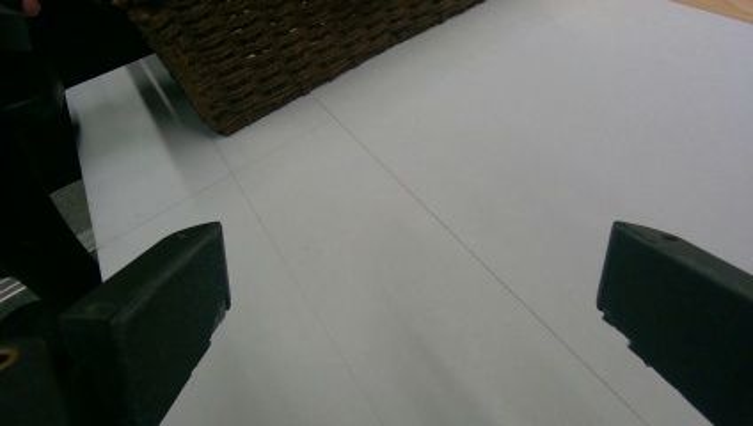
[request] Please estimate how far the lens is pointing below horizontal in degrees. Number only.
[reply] 52
